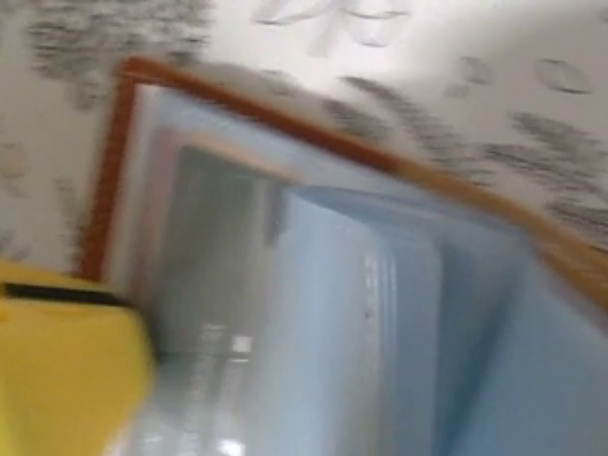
Which is closest to the camera between pixel <112, 405> and pixel <402, 441>?
Answer: pixel <402, 441>
Is pixel <290, 379> less than 1.9 inches away from where the picture was taken? Write 1 for yes and 0 for no.
Answer: 0
Checking: how far is pixel <459, 371> from my camera right now?
Answer: around 4.2 inches
Please compute the straight-line distance between pixel <203, 192> and pixel <599, 229>.
Answer: around 2.6 inches
If you measured from the camera, would pixel <203, 192> or pixel <599, 229> be closer?
Answer: pixel <599, 229>
Estimate depth: pixel <338, 86>.
Answer: around 4.9 inches
